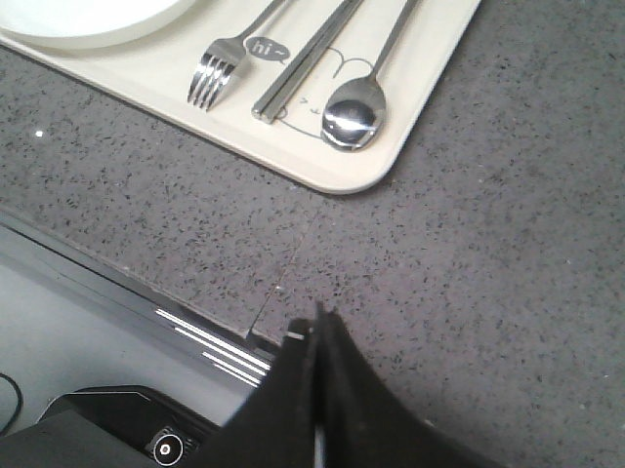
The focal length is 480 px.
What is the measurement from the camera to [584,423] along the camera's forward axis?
0.226 meters

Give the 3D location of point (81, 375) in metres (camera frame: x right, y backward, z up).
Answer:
(-0.479, -1.020, -0.323)

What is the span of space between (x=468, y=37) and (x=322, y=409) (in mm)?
306

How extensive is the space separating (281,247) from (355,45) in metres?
0.155

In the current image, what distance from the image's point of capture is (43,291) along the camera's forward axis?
1.091 metres

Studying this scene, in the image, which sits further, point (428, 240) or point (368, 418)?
point (428, 240)

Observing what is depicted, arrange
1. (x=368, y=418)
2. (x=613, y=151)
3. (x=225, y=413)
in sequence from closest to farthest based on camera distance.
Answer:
(x=368, y=418), (x=613, y=151), (x=225, y=413)

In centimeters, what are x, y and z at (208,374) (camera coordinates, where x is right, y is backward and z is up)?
(-21.2, -101.5, -32.0)

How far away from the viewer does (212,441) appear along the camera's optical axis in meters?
0.068

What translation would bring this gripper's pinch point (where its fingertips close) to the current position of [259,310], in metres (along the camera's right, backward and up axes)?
(-0.029, -0.133, -0.014)

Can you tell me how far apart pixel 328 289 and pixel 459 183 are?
10.0 centimetres

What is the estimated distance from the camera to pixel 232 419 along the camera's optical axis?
0.073 m

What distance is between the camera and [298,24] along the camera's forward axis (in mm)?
335

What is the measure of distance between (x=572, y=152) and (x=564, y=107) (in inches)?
1.33

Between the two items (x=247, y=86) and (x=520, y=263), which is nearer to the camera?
(x=520, y=263)

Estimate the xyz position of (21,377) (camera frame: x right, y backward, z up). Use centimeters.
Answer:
(-60.3, -101.8, -32.6)

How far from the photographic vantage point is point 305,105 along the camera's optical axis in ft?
1.001

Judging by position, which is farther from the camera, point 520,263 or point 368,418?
point 520,263

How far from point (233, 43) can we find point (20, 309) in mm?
1012

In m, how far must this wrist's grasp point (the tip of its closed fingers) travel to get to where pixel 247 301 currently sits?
0.141

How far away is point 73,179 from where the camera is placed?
0.285 metres

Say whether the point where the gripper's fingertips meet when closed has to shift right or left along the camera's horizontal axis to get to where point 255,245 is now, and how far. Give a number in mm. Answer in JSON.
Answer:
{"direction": "left", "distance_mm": 33}

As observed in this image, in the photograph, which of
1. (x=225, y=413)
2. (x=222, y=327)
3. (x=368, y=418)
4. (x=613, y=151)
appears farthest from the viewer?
(x=225, y=413)

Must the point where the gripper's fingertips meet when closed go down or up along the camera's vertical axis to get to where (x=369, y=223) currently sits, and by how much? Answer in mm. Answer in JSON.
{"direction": "up", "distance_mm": 31}

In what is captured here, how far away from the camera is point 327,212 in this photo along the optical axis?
0.900 feet

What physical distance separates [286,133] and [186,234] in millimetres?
87

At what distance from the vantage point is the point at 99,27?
32.8 centimetres
